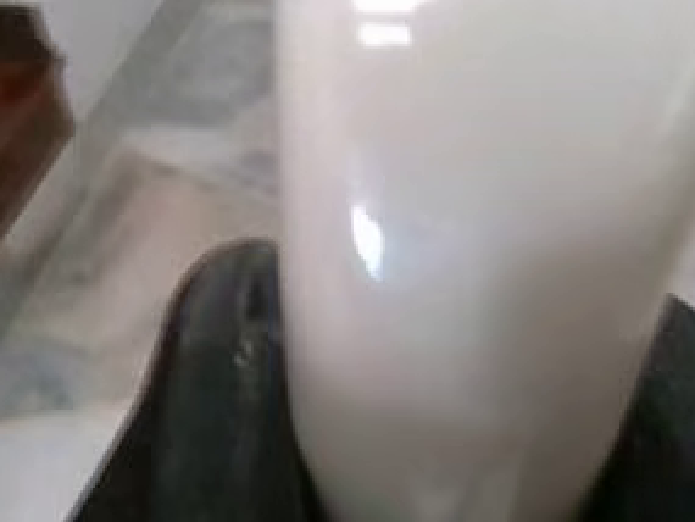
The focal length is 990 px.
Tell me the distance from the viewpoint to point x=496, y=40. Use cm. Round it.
~7 centimeters

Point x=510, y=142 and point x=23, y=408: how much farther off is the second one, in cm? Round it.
~92 centimeters

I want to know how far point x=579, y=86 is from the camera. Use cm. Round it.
~7 centimeters

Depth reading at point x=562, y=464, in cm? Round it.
~6 centimeters

